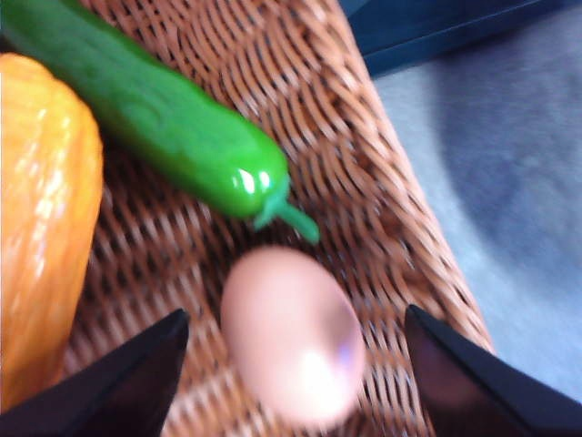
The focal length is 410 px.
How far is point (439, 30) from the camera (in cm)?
22.1
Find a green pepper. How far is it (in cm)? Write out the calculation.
Position in the image: (209, 150)
Edge pixels: (136, 154), (188, 80)
Size in the image = sqrt((188 - 136)^2 + (154 - 80)^2) = 90 px
Real size: about 2.9 cm
Distance = focal length * real size / size in the image = 410 * 2.9 / 90 = 13.2 cm
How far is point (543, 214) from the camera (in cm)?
24.2
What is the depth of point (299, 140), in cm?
14.3
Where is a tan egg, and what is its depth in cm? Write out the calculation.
Position in the image: (289, 325)
Edge pixels: (236, 367), (352, 309)
Size in the image = sqrt((352 - 236)^2 + (367 - 309)^2) = 130 px
Real size: about 4.2 cm
Distance = focal length * real size / size in the image = 410 * 4.2 / 130 = 13.2 cm
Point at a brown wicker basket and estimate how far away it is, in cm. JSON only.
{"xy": [279, 61], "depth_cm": 13.7}
